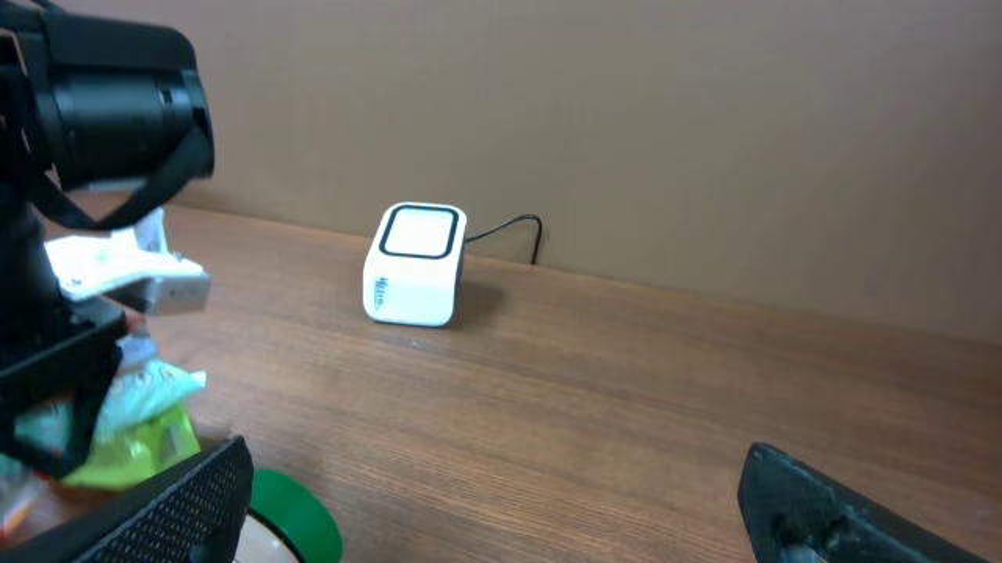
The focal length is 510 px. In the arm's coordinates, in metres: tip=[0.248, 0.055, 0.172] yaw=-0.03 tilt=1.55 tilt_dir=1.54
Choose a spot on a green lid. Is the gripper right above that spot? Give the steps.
Green lid: at (290, 510)
Going straight down, the gripper lands: below the picture
Offset right in the picture ~ -0.087 m
Offset up in the picture ~ 0.089 m
Picture right, in the arm's axes = (cos(yaw), sin(yaw)) = (cos(-0.03), sin(-0.03)) = (1.000, -0.030)
Picture up, in the arm's axes = (-sin(yaw), cos(yaw)) = (0.030, 1.000)
Move = offset right * picture right + offset up * picture up = -0.087 * (1.000, -0.030) + 0.089 * (0.030, 1.000) = (-0.084, 0.092) m
Target = tip + move = (0.248, 0.055) + (-0.084, 0.092) = (0.164, 0.147) m
Length of the move = sqrt((-0.084)**2 + 0.092**2) = 0.125 m
Lined up (within 0.02 m)? 0.125 >= 0.02, so no
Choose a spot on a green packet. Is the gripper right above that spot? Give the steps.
Green packet: at (141, 451)
Going straight down, the gripper lands: below the picture
Offset right in the picture ~ -0.194 m
Offset up in the picture ~ 0.144 m
Picture right, in the arm's axes = (cos(yaw), sin(yaw)) = (cos(-0.03), sin(-0.03)) = (1.000, -0.030)
Picture up, in the arm's axes = (-sin(yaw), cos(yaw)) = (0.030, 1.000)
Move = offset right * picture right + offset up * picture up = -0.194 * (1.000, -0.030) + 0.144 * (0.030, 1.000) = (-0.190, 0.150) m
Target = tip + move = (0.248, 0.055) + (-0.190, 0.150) = (0.058, 0.205) m
Length of the move = sqrt((-0.190)**2 + 0.150**2) = 0.242 m
Lined up (within 0.02 m)? 0.242 >= 0.02, so no
